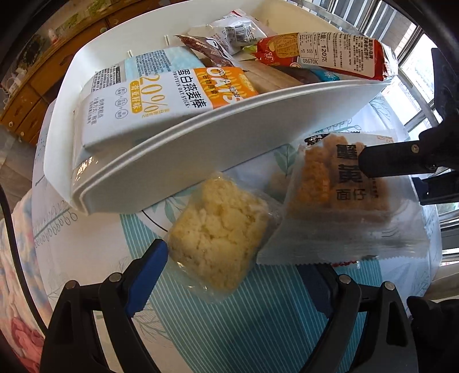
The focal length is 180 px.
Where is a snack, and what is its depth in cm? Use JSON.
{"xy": [214, 240], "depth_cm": 11.0}
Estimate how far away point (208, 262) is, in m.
0.107
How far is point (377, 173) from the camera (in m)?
0.075
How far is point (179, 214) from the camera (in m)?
0.146
